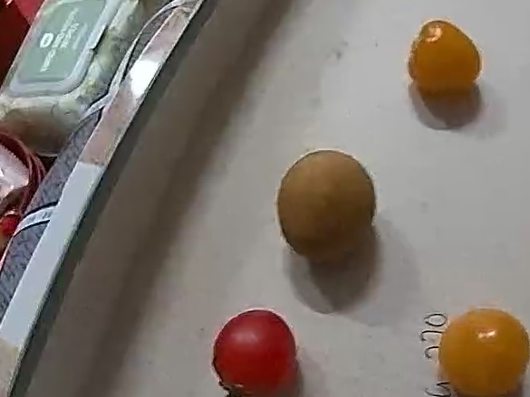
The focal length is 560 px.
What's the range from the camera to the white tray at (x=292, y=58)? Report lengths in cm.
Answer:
~16.9 centimetres
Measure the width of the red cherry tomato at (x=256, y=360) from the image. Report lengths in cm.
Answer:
~1.9 centimetres
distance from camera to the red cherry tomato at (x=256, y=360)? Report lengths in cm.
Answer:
~12.3 centimetres
